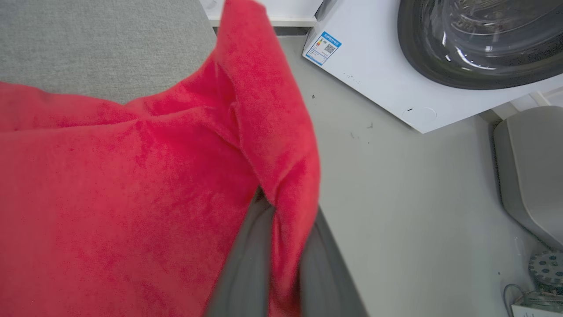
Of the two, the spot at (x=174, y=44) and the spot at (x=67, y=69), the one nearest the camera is the spot at (x=67, y=69).
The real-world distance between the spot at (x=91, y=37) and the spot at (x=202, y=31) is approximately 3.6 inches.
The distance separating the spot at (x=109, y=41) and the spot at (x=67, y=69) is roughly 1.5 inches.
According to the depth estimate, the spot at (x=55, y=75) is 5.2 inches from the camera.
